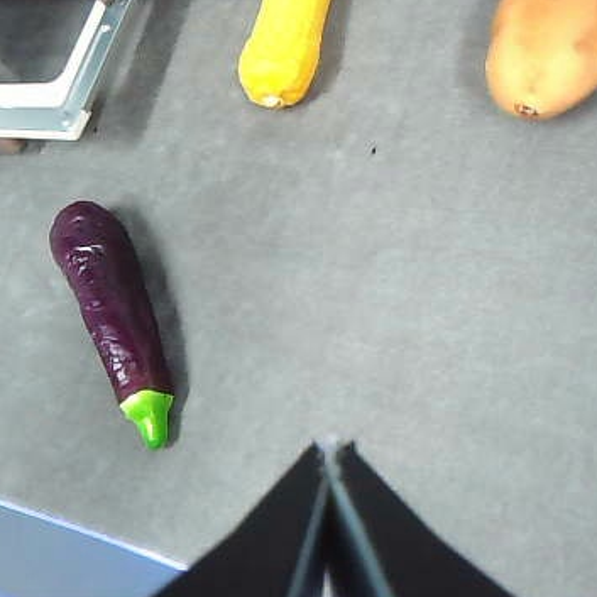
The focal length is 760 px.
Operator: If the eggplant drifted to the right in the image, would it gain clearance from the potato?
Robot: no
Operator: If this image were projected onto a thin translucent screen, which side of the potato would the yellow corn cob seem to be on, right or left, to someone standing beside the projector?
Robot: left
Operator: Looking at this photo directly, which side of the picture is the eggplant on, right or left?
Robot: left
